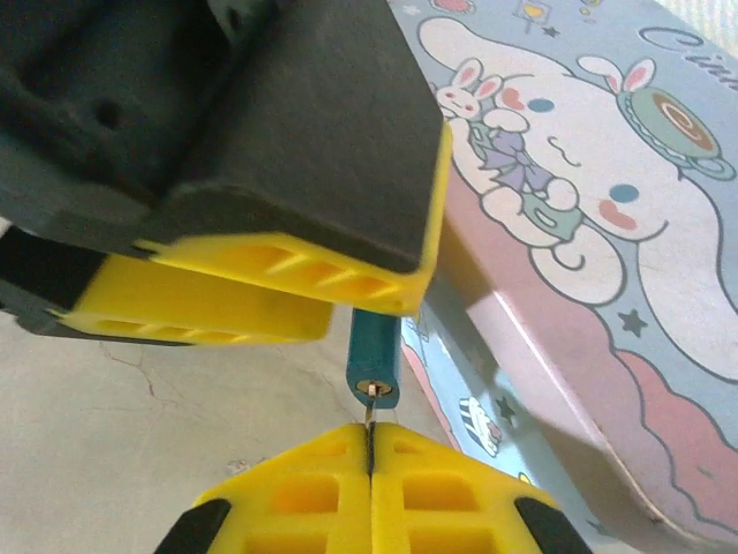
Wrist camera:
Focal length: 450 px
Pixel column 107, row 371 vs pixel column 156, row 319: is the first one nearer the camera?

Nope

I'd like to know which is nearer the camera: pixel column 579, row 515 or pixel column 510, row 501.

Pixel column 510, row 501

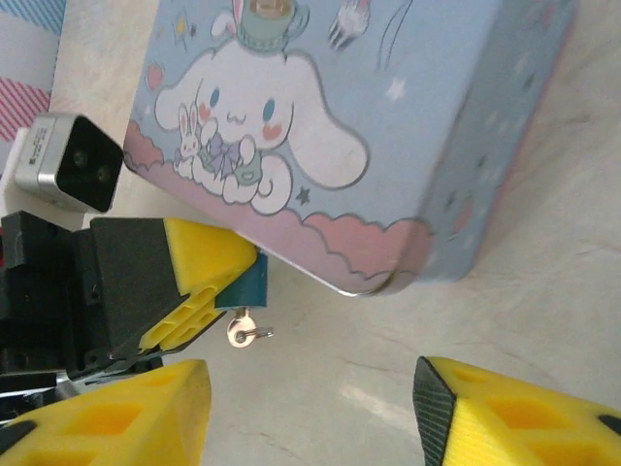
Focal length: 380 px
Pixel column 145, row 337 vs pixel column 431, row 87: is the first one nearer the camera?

Nope

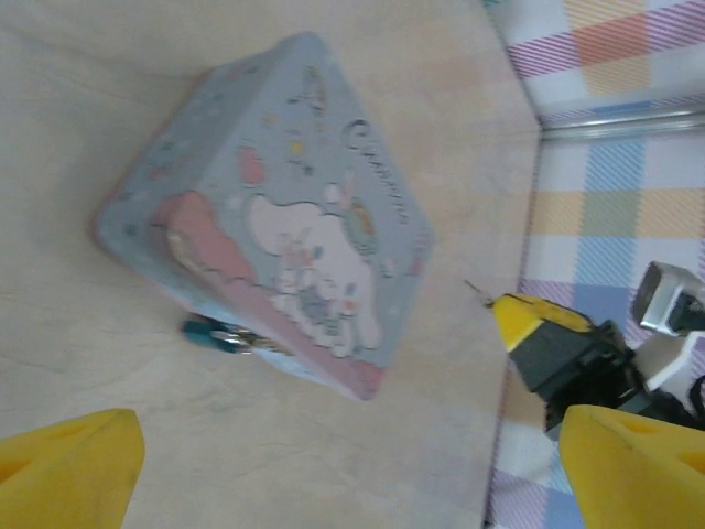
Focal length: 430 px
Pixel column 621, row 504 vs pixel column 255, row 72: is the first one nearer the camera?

Yep

